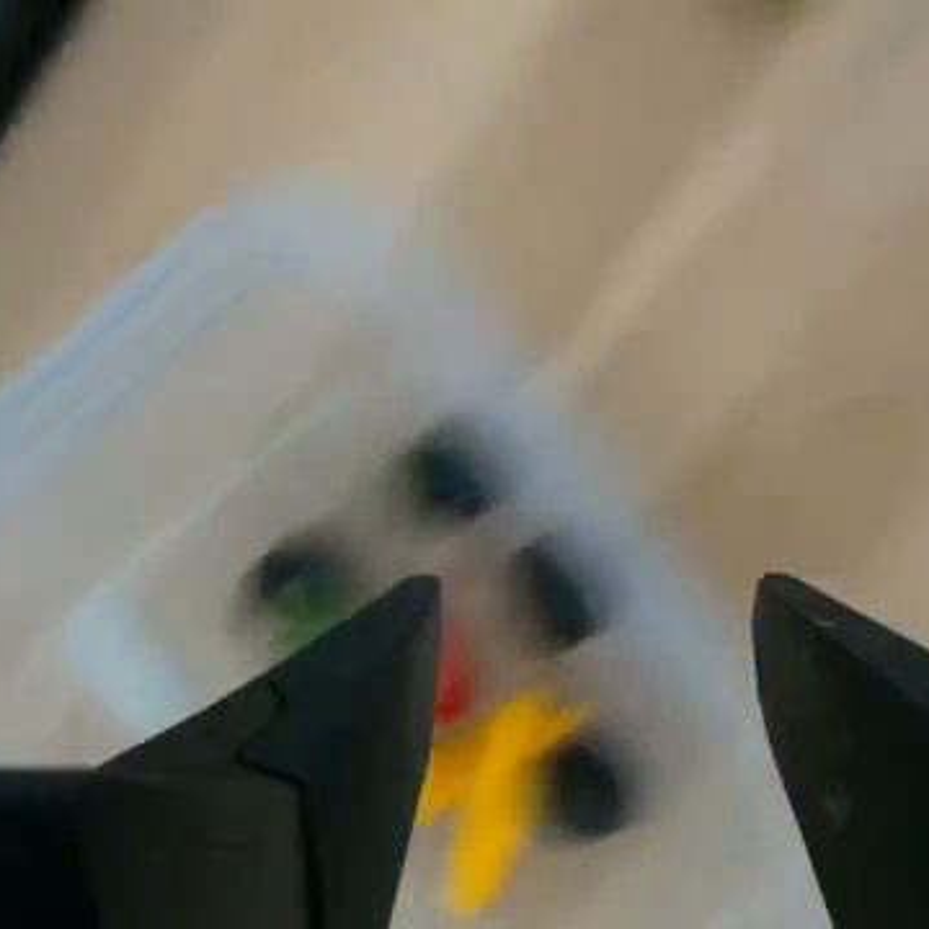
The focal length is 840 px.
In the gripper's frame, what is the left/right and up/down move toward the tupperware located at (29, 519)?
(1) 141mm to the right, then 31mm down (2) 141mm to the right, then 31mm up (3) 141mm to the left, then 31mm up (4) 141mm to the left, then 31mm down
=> 4
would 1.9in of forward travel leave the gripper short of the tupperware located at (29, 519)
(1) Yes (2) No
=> 1
